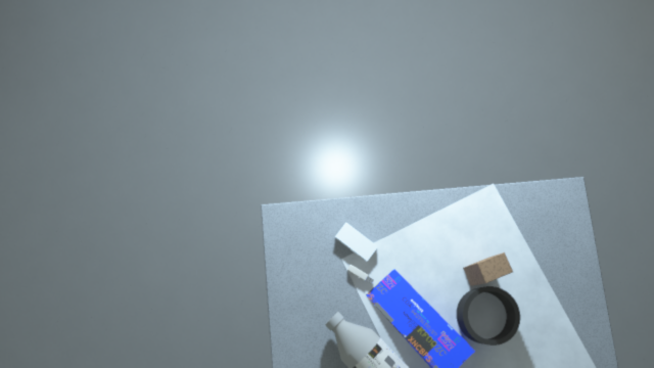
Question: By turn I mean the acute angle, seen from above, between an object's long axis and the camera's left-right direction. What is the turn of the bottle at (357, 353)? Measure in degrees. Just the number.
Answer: 46

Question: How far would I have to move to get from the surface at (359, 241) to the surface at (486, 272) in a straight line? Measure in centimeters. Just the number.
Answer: 21

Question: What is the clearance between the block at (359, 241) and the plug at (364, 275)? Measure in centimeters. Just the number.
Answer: 2

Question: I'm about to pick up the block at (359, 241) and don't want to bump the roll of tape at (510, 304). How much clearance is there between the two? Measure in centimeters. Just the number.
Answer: 16

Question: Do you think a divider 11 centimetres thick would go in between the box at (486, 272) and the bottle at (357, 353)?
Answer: Yes

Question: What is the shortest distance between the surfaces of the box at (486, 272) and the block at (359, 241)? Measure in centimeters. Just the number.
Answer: 15

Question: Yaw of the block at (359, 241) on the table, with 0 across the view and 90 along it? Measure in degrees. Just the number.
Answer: 38

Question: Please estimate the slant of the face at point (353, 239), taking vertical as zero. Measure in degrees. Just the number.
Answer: 89

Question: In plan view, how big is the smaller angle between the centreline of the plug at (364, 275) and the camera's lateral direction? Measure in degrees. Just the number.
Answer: 31

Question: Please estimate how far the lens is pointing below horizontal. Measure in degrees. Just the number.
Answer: 78

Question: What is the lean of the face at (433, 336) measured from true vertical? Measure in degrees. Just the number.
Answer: 75

